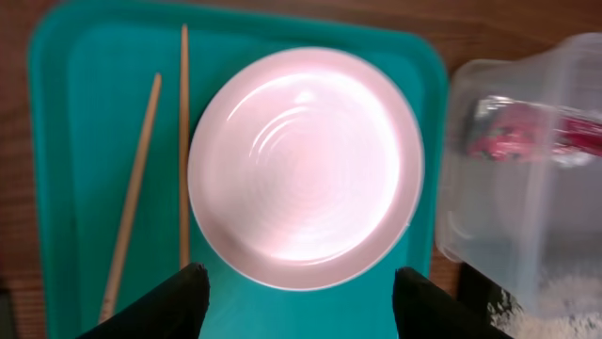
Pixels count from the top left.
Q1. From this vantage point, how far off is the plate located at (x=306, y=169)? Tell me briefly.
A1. Roughly 9.9 in from the viewpoint.

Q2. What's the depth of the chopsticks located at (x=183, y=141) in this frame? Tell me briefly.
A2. 8.9 in, roughly.

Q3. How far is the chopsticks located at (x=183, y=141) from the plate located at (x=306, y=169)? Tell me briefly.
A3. About 3.8 in apart.

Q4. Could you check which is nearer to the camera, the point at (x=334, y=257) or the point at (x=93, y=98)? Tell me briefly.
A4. The point at (x=93, y=98), it seems.

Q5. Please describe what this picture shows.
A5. A pale round plate and two slender wooden sticks rest on a teal tray, with a clear plastic container to the right and two dark gripper fingers at the bottom edge.

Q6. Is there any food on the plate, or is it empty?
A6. The plate is empty.

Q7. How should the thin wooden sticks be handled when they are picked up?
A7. They should be grasped gently near the middle so that they remain balanced and do not snap.

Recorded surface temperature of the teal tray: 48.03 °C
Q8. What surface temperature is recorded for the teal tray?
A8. 48.03 °C

